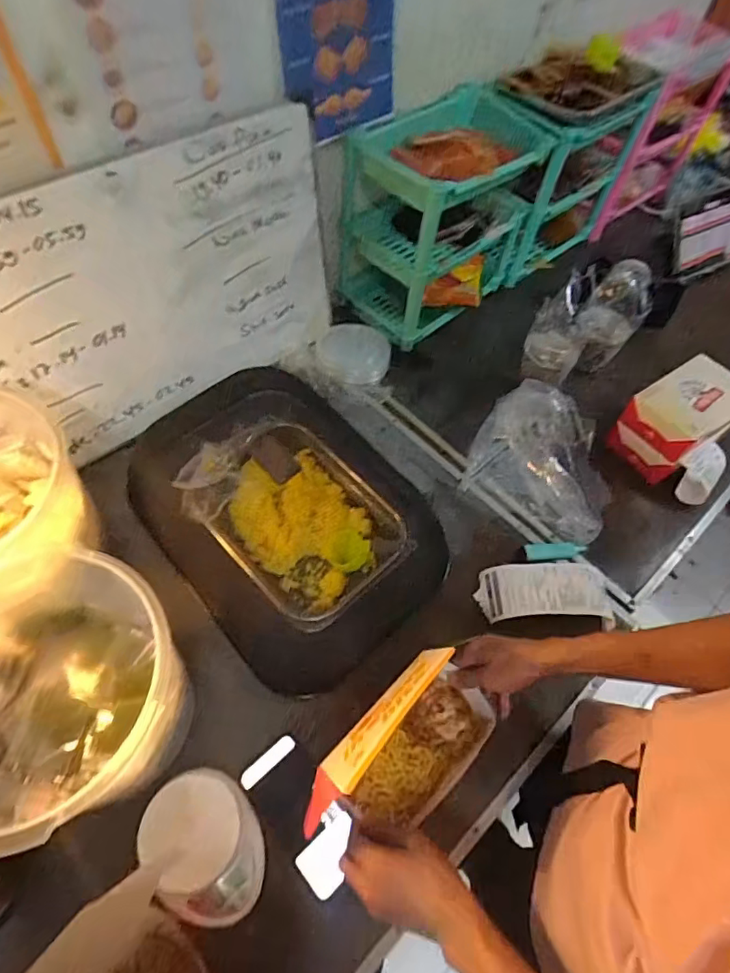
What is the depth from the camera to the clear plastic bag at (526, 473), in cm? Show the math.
Edges: (483, 421), (609, 500)
Real span across the view ≈ 23.5 cm
Apparent span = sqrt((609 - 483)^2 + (500 - 421)^2) = 149 px
Focal length ≈ 530 px
Distance from the camera = focal length * real span / apparent span = 530 * 23.5 / 149 = 83.6 cm
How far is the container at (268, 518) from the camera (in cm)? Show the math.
Edges: (206, 440), (359, 596)
Real span across the view ≈ 32.0 cm
Apparent span = sqrt((359 - 206)^2 + (596 - 440)^2) = 219 px
Distance from the camera = focal length * real span / apparent span = 530 * 32.0 / 219 = 77.4 cm
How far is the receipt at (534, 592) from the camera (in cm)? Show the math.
Edges: (473, 595), (606, 590)
Real span across the view ≈ 18.8 cm
Apparent span = sqrt((606 - 473)^2 + (595 - 590)^2) = 133 px
Distance from the camera = focal length * real span / apparent span = 530 * 18.8 / 133 = 74.9 cm
